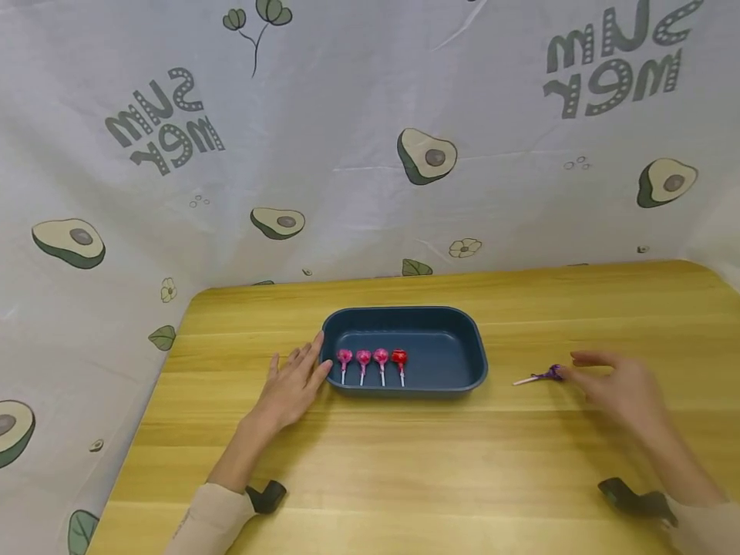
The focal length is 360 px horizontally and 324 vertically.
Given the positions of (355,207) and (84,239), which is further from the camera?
(355,207)

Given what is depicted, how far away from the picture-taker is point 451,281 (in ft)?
2.463

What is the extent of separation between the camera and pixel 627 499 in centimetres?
43.6

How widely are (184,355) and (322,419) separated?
304mm

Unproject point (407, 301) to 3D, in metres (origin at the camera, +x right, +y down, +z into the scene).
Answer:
(0.071, 0.051, 0.720)

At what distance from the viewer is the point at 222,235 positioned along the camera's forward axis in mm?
652

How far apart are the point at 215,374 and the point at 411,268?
1.427ft

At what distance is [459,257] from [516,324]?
166mm

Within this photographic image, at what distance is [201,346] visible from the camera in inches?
25.71

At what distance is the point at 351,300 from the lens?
72.9cm

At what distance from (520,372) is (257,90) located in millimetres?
587

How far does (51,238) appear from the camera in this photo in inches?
15.59

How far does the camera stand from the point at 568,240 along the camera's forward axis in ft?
2.327

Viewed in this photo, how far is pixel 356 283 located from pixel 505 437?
0.391 metres

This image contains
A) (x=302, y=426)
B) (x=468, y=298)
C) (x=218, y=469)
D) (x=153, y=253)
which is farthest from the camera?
(x=468, y=298)

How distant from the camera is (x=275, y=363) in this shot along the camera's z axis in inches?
22.74

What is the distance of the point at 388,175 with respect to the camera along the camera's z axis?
58.0 centimetres

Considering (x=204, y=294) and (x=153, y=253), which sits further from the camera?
(x=204, y=294)

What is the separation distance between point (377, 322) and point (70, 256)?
1.579 feet

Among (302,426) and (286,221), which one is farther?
(286,221)

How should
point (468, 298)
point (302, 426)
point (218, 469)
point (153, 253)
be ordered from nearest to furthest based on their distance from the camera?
point (218, 469)
point (302, 426)
point (153, 253)
point (468, 298)

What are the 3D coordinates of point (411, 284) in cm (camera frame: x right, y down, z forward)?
(8.0, 1.6, 74.8)

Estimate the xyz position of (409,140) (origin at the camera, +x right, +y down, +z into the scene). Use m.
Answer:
(0.056, -0.220, 0.538)
